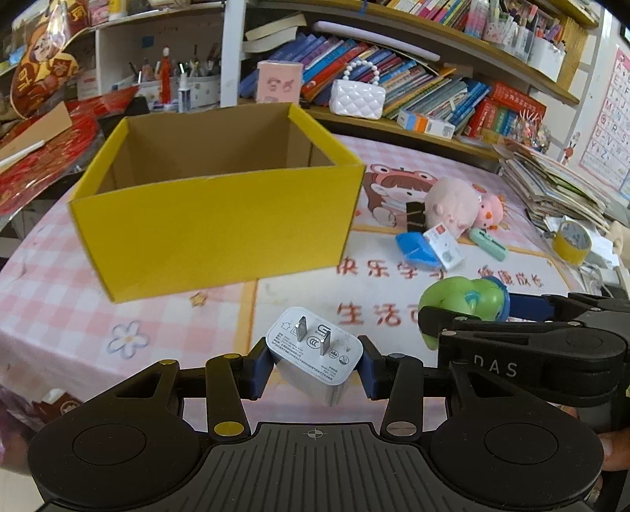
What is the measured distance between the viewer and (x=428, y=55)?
1.763 ft

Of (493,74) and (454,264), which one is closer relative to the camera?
(454,264)

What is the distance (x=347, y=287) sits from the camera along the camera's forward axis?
29.6 centimetres

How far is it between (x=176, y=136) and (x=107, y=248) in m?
0.215

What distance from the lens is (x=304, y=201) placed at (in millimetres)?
234

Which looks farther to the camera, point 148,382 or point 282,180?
point 282,180

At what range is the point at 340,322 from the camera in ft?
0.864

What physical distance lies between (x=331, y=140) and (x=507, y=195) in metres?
0.536

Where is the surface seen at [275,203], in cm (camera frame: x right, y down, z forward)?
(-3.3, -5.3, 22.5)

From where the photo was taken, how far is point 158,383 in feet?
0.248

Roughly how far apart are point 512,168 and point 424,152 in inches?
9.41

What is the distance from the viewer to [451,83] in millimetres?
592

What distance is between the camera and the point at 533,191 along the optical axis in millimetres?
496

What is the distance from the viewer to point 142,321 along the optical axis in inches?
9.01

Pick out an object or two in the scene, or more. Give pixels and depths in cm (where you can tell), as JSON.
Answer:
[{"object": "white charger", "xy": [314, 349], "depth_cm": 12.1}, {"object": "yellow box", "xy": [215, 232], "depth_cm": 22.3}, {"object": "counter", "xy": [59, 299]}]

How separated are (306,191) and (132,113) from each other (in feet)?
1.969

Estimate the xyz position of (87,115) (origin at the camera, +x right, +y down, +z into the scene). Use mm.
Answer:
(-548, -373, 466)
